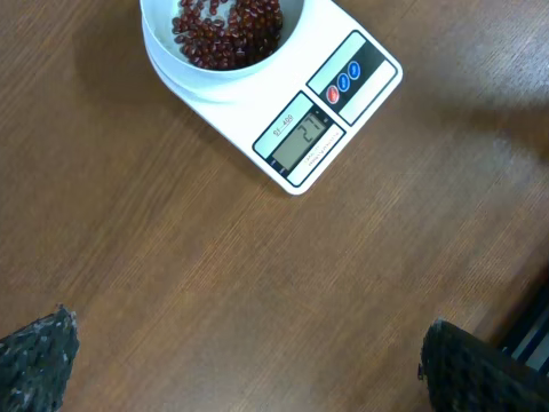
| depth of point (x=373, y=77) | 33.6 cm |
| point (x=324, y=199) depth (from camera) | 34.7 cm |
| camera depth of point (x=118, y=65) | 34.6 cm |
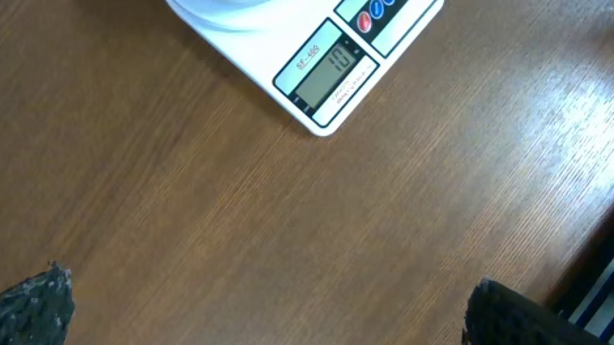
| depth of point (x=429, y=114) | 35.0 cm |
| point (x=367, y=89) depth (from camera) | 33.2 cm |
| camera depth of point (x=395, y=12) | 33.0 cm |
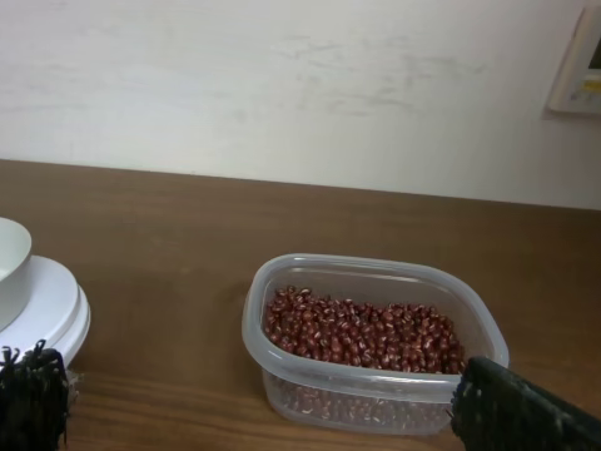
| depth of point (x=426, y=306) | 32.0 cm |
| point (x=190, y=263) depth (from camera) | 42.0 cm |
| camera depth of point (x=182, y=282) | 39.1 cm |
